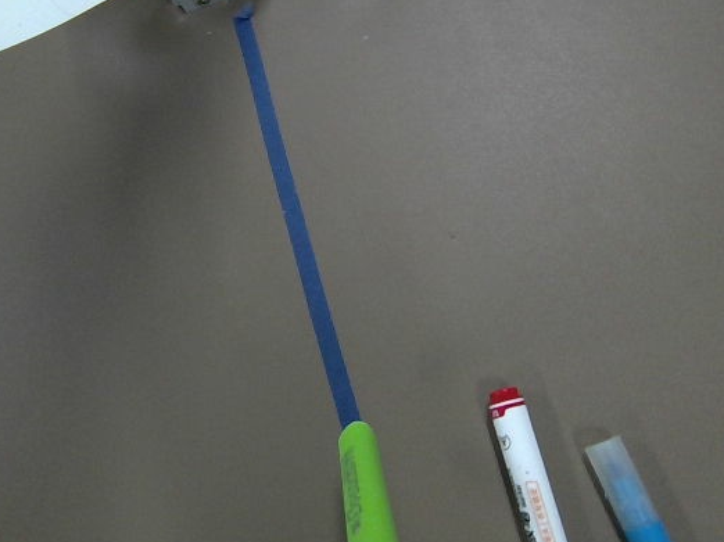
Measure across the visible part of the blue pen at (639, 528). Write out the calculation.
True span: about 1.5 cm
Opposite edges: (625, 536), (659, 519)
Span in the image = sqrt((659 - 625)^2 + (536 - 519)^2) = 38 px
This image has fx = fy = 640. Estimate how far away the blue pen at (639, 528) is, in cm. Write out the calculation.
Depth = focal length * true span / span in the image = 640 * 1.5 / 38 = 25.3 cm
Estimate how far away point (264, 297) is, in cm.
33.0
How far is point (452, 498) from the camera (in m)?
0.286
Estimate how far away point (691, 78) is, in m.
0.316
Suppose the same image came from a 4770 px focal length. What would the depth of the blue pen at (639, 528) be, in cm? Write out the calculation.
Depth = focal length * true span / span in the image = 4770 * 1.5 / 38 = 188.3 cm
